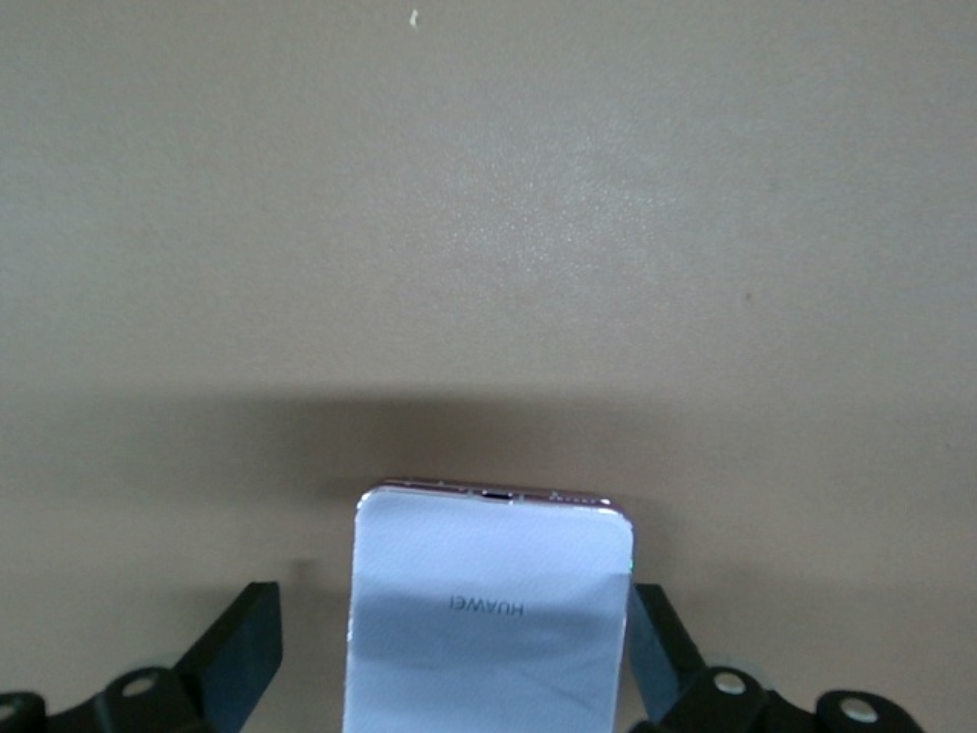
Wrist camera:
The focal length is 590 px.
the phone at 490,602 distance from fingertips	1.2 cm
